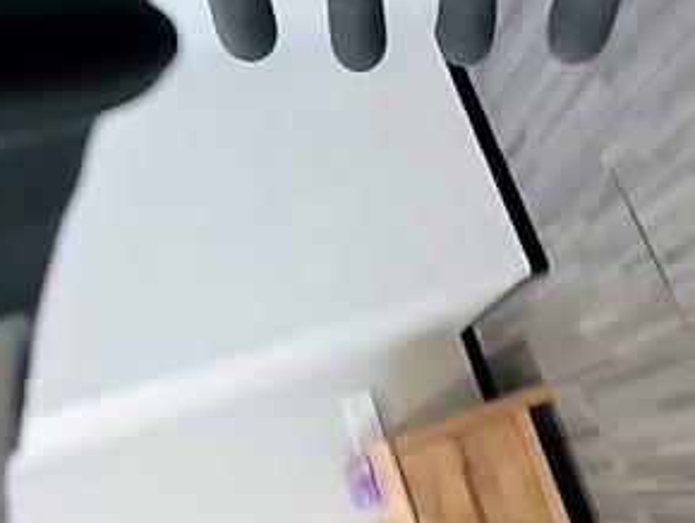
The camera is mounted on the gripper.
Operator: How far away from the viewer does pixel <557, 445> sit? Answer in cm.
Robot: 174.5 centimeters
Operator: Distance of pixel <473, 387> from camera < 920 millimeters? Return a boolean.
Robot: false
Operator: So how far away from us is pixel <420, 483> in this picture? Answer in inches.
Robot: 64.0 inches
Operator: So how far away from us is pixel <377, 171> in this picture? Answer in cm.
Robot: 159.0 centimeters
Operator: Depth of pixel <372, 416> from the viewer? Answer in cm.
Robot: 193.4 centimeters
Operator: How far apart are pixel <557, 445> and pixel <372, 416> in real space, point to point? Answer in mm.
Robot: 452 millimeters
